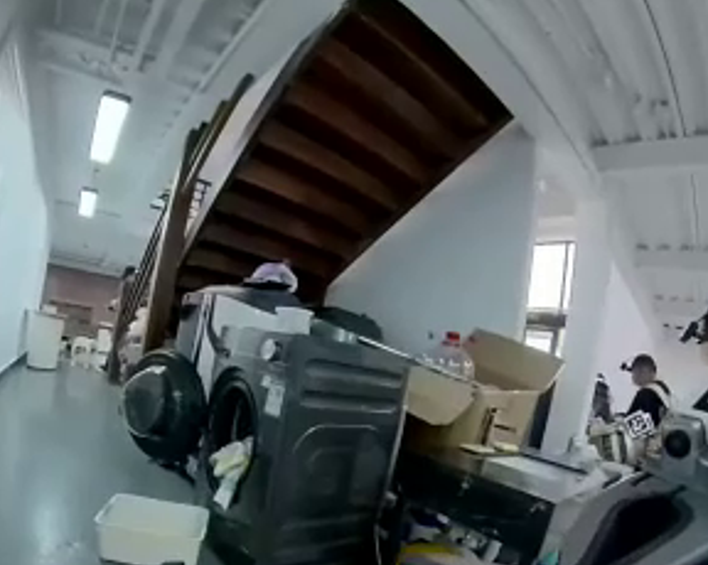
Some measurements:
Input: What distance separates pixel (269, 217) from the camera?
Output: 8.6ft.
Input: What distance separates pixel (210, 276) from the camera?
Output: 9.7ft.
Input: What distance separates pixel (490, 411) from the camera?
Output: 4.7ft.
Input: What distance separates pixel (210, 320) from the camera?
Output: 5.9ft.
